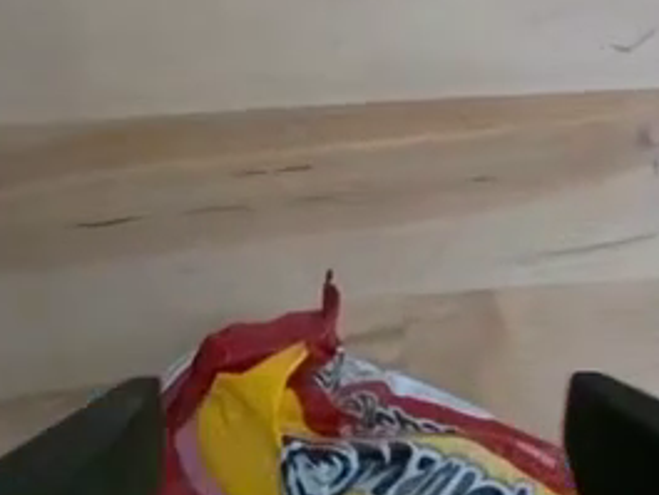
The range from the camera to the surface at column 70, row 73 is 18.0 cm.
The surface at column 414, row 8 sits 18.3 cm from the camera.
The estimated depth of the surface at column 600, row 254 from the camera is 20.5 cm.
